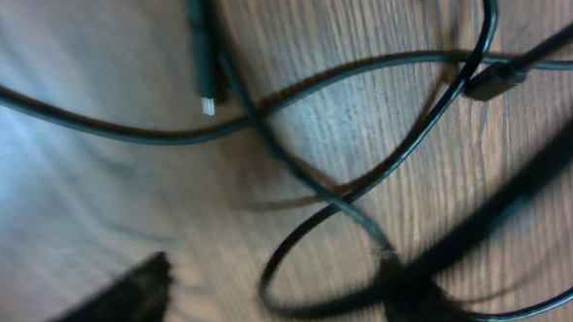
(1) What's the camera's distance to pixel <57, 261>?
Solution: Roughly 13.1 cm.
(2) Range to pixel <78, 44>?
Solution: Roughly 10.4 cm.
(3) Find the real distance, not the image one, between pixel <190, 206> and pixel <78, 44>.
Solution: Roughly 7.2 cm.
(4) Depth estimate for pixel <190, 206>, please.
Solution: Roughly 13.5 cm.
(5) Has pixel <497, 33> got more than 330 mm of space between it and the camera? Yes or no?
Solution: No.
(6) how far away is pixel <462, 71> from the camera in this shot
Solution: Roughly 13.6 cm.
